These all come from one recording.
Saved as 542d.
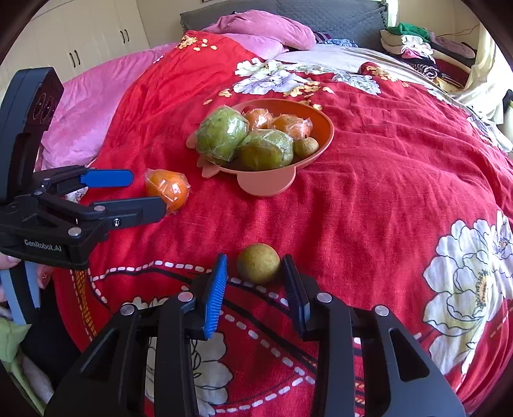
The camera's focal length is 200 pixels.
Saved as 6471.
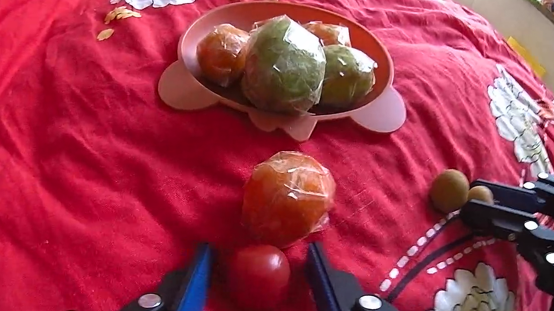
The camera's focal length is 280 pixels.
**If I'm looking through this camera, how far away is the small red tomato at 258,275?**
Depth: 4.1 inches.

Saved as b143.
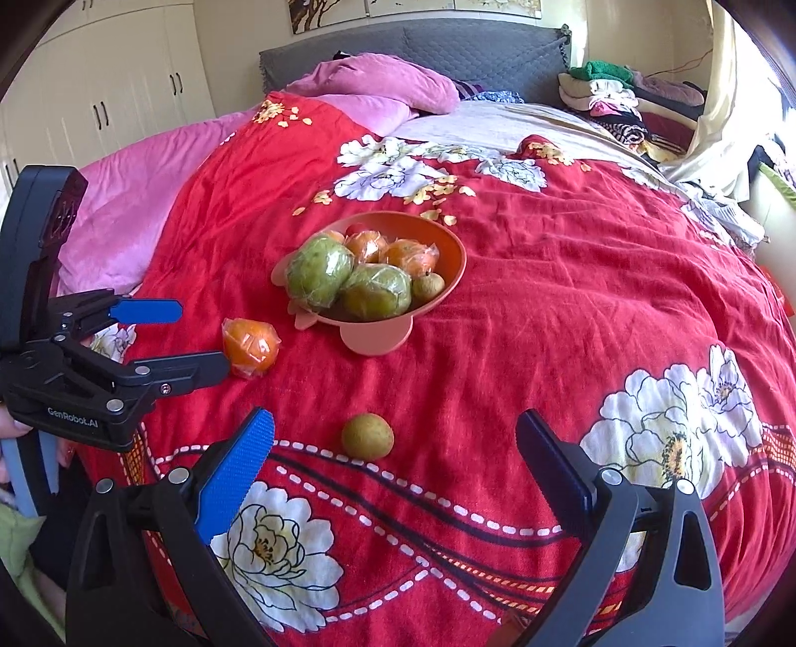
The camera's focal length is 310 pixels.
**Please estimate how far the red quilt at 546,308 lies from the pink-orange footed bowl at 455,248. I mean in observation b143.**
Somewhere around 3.4 inches.

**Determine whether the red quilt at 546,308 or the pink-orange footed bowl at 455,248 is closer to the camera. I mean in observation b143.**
the red quilt

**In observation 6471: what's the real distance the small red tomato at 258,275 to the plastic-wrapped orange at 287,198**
That's roughly 1.3 inches.

